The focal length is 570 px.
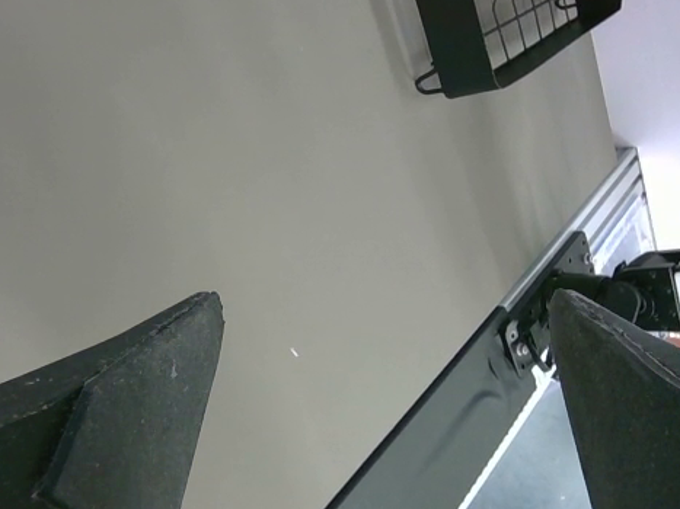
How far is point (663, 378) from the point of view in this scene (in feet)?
0.281

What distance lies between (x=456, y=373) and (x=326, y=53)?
295mm

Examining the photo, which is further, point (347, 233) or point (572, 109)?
point (572, 109)

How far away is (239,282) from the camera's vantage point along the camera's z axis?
0.358 m

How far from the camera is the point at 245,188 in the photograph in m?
0.356

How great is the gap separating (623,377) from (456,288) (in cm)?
41.1

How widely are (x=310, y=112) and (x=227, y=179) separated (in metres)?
0.081

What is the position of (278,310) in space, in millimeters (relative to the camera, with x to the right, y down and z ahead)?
(-40, 36, 379)

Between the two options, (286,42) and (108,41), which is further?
(286,42)

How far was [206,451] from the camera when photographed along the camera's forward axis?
0.349m

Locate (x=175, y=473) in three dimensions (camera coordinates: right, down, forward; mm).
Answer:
(-34, 46, 123)

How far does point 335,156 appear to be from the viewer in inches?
15.91

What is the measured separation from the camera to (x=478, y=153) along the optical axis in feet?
1.710

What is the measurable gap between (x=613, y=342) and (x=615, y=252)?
27.78 inches

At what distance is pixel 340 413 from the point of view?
16.53 inches

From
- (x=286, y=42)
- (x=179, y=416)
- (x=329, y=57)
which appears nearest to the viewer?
(x=179, y=416)

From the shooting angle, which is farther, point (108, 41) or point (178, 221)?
point (178, 221)

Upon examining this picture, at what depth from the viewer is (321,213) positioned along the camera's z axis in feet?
1.307

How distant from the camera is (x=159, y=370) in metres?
0.114

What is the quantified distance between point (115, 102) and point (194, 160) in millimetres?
52

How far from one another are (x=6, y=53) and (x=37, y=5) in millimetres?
28

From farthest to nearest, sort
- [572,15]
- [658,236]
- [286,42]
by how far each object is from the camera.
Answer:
[658,236] → [572,15] → [286,42]

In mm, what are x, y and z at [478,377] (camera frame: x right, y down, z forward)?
(130, 116, 531)
